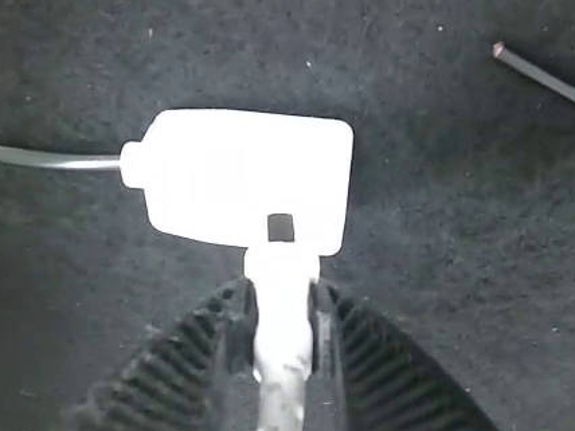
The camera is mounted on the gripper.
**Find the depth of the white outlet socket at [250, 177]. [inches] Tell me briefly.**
The distance between the lens and the white outlet socket at [250, 177] is 6 in.

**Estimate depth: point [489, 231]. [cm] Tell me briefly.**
In camera coordinates, point [489, 231] has a depth of 16 cm.

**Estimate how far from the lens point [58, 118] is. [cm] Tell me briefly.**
Along the camera's viewing axis, point [58, 118] is 16 cm out.

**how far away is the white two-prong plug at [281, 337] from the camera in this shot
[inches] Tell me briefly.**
The distance between the lens and the white two-prong plug at [281, 337] is 5 in.

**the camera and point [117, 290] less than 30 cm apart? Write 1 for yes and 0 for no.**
1

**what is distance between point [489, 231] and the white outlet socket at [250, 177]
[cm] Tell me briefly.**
Straight-line distance, point [489, 231] to the white outlet socket at [250, 177]: 7 cm.

